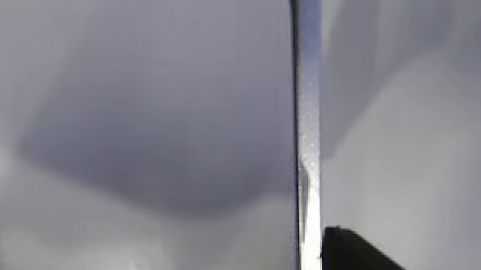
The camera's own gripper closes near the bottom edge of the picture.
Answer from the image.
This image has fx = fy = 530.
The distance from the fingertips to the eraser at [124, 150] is 0.036 m.
